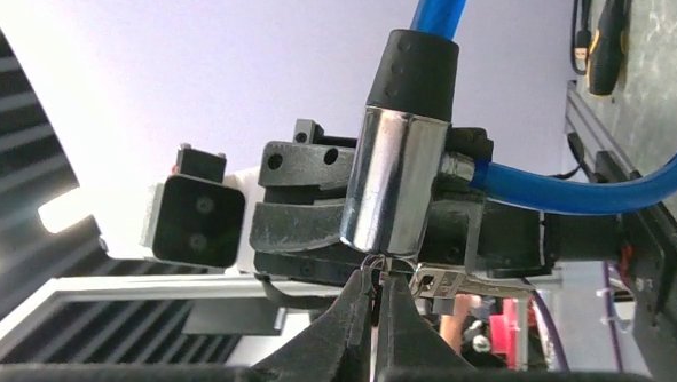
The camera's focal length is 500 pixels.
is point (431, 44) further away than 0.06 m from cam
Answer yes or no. Yes
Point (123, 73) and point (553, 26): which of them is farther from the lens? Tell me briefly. Point (123, 73) is farther.
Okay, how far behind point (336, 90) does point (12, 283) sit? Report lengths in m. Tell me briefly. Roughly 1.764 m farther from the camera.
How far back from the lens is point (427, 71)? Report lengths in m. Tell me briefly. It's 0.133 m away.
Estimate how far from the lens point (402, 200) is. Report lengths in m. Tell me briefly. 0.130 m or so.
